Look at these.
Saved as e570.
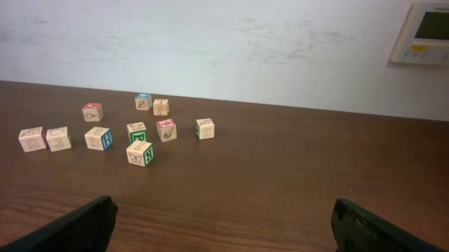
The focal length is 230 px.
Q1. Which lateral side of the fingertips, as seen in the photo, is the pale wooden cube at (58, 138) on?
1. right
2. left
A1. 2. left

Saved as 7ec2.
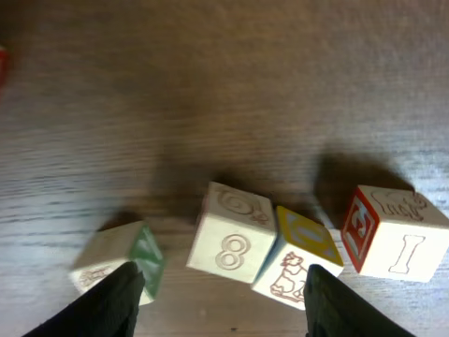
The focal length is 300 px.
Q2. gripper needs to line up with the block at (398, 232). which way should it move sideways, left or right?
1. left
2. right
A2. 2. right

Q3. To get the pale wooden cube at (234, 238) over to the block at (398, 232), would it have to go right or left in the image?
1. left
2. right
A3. 2. right

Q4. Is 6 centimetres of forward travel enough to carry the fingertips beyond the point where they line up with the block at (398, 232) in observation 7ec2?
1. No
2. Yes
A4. 2. Yes

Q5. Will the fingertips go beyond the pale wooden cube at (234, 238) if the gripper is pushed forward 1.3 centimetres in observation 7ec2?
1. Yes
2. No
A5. 2. No

